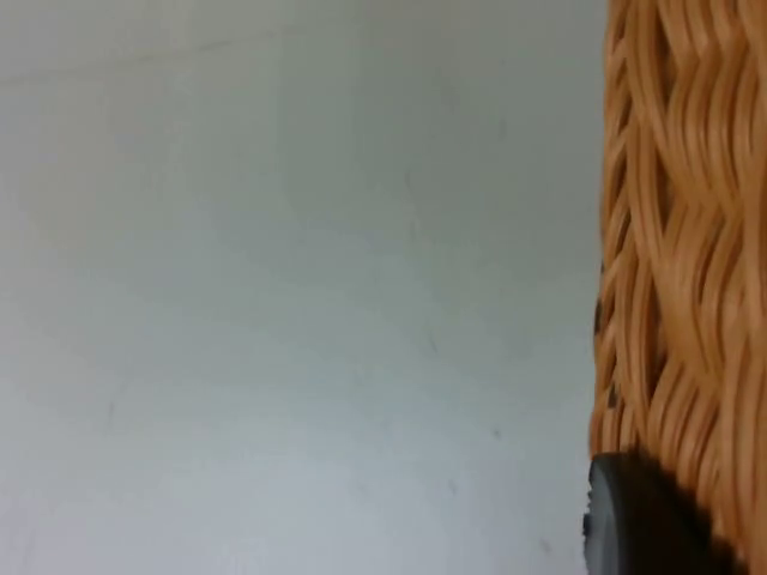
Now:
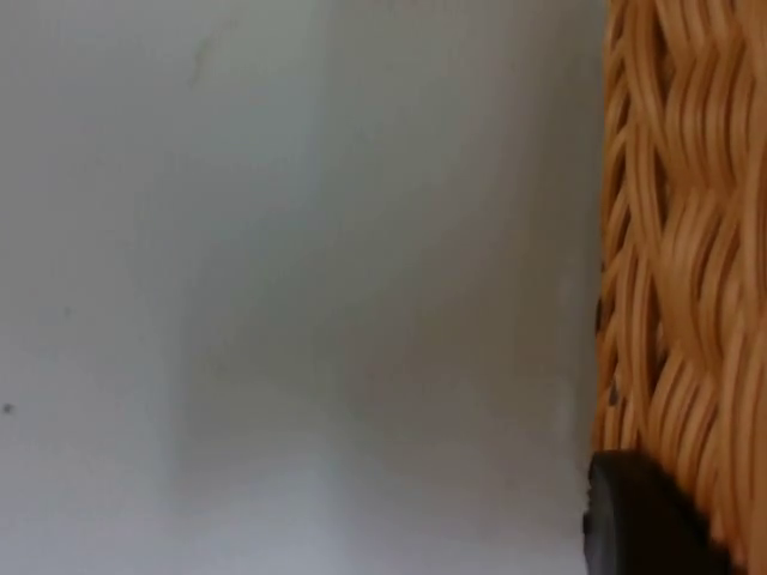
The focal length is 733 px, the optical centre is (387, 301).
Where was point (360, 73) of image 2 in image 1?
[177, 383]
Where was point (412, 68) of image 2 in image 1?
[206, 369]
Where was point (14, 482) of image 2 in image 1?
out of view
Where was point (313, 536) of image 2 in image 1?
out of view
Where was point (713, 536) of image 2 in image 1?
on the gripper
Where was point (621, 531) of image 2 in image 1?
on the gripper
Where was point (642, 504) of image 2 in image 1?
on the gripper
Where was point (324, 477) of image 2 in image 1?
out of view
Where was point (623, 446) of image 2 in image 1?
on the gripper
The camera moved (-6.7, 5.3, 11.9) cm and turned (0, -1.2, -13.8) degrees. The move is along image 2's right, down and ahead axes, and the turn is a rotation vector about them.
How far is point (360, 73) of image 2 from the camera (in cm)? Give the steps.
Match in image 1: (177, 383)
Lens distortion: small
Without the rotation = (177, 383) rotated by (0, 1.2, 13.8) degrees = (180, 332)
Shift in y = 332 − 73 = 259 px
Pixels from centre = 332 − 301 = 31 px
Depth = (focal length × move down − pixels from centre × move ahead) ÷ shift = (733 × 5.3 − 31 × 11.9) ÷ 259 = (3884.9 − 368.9) ÷ 259 = 3516 ÷ 259 = 13.6 cm
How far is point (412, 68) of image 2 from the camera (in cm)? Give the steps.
Match in image 1: (206, 369)
Lens distortion: small
Without the rotation = (206, 369) rotated by (0, 1.2, 13.8) degrees = (211, 326)
Shift in y = 326 − 68 = 258 px
Pixels from centre = 326 − 301 = 25 px
Depth = (focal length × move down − pixels from centre × move ahead) ÷ shift = (733 × 5.3 − 25 × 11.9) ÷ 258 = (3884.9 − 297.5) ÷ 258 = 3587.4 ÷ 258 = 13.9 cm
